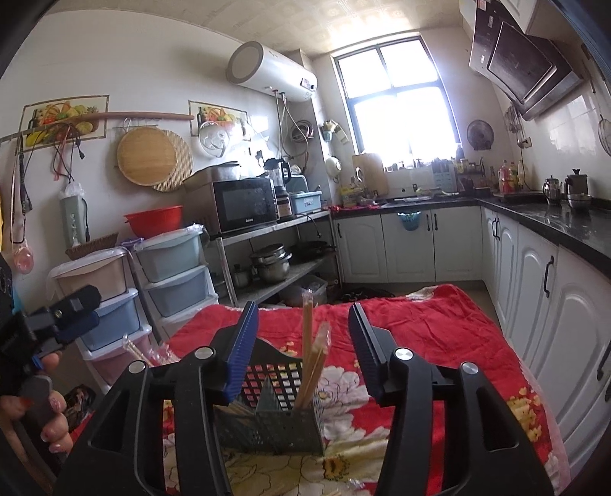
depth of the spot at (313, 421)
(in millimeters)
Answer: 197 millimeters.
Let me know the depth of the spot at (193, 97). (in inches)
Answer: 49.3 inches.
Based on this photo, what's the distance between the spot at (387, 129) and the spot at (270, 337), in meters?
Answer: 2.388 meters.
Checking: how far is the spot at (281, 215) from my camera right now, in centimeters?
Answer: 150.4 centimeters.
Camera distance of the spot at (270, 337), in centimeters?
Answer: 52.5 centimeters.
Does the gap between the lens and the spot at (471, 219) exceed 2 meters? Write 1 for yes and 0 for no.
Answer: 0
